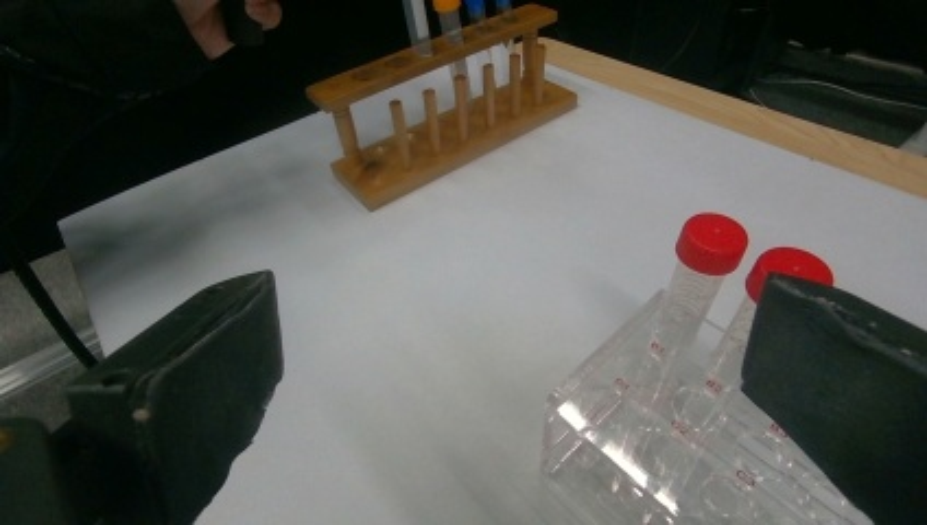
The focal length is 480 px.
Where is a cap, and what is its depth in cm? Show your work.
Position in the image: (713, 235)
Endpoints: (697, 271), (725, 217)
Apparent size = √((725 - 697)² + (271 - 217)²) = 61 px
Real size ≈ 2.1 cm
Depth = focal length × real size / apparent size = 480 × 2.1 / 61 = 16.5 cm
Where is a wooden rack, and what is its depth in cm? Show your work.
Position in the image: (388, 169)
Endpoints: (344, 146), (543, 71)
Apparent size = √((543 - 344)² + (146 - 71)²) = 213 px
Real size ≈ 19.4 cm
Depth = focal length × real size / apparent size = 480 × 19.4 / 213 = 43.7 cm
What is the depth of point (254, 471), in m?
0.24
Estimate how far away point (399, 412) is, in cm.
25.9
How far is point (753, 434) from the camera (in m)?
0.17
